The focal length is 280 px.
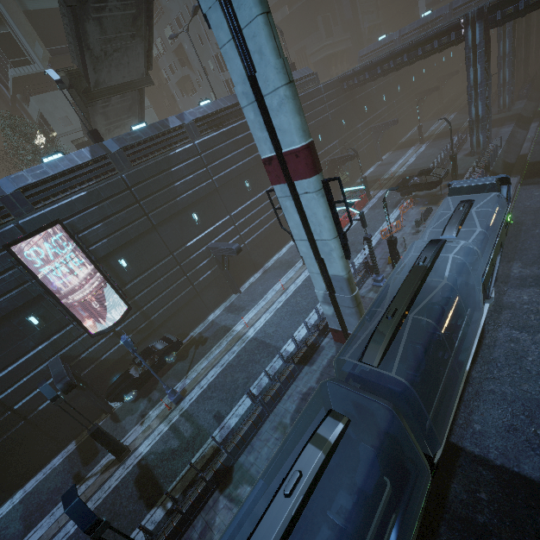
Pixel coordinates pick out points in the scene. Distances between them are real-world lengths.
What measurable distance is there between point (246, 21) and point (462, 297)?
41.5ft

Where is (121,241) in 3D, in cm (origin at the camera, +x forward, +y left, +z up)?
(1770, 951, 186)

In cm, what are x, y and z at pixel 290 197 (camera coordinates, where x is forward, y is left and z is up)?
(1083, -79, 283)

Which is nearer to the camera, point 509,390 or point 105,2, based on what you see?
point 509,390

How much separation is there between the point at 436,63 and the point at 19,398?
2974 inches

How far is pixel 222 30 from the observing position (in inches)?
335

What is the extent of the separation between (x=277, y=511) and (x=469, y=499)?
7.84m

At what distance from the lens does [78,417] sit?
56.0 ft

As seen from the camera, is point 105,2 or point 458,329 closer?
point 458,329

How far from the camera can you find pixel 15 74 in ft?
89.6

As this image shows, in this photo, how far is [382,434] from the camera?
7.66 m

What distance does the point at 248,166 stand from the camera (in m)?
24.1

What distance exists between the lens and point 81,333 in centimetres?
1663

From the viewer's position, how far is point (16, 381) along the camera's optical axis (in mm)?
14876

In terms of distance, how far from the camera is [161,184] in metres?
19.2

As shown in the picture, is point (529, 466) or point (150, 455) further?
point (150, 455)

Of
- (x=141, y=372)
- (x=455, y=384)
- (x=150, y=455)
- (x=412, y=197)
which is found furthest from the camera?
(x=412, y=197)

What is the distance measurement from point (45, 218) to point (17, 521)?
1527 cm

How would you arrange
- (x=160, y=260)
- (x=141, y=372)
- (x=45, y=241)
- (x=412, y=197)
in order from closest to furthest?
(x=45, y=241) < (x=141, y=372) < (x=160, y=260) < (x=412, y=197)

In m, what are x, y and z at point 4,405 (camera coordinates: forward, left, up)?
(14.79, 14.13, -7.18)

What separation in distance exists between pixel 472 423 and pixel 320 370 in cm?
631

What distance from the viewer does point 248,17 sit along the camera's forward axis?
778 cm

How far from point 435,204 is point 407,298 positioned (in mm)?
18947
